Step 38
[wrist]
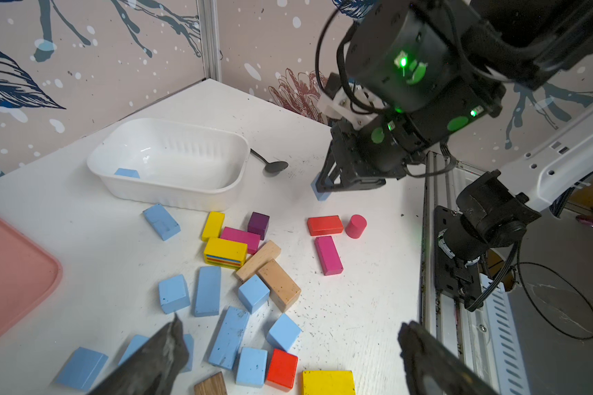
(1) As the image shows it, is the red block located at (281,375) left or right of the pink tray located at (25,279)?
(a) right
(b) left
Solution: (a) right
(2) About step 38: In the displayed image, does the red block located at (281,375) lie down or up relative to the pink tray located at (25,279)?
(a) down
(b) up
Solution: (a) down
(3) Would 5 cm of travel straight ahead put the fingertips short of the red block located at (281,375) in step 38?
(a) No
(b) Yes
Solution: (b) Yes
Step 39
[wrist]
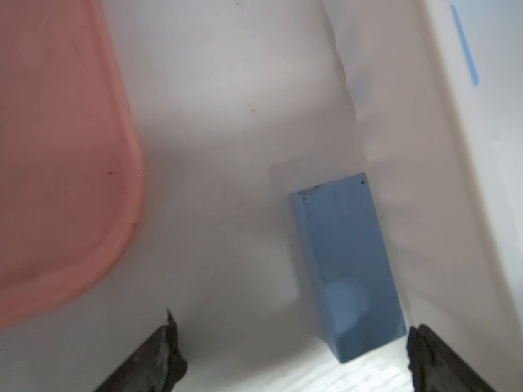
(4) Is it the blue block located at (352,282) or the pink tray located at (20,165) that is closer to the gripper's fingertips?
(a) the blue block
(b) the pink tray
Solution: (a) the blue block
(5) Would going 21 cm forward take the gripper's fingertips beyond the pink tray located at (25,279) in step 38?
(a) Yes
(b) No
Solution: (a) Yes
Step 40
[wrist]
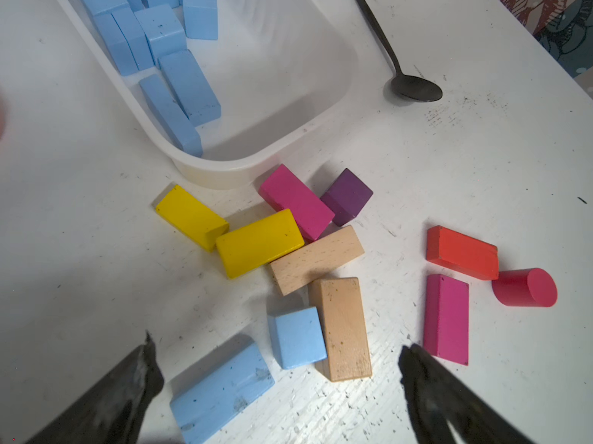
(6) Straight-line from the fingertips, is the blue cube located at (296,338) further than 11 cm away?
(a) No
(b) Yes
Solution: (a) No
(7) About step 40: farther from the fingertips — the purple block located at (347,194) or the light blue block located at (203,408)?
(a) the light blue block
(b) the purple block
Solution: (b) the purple block
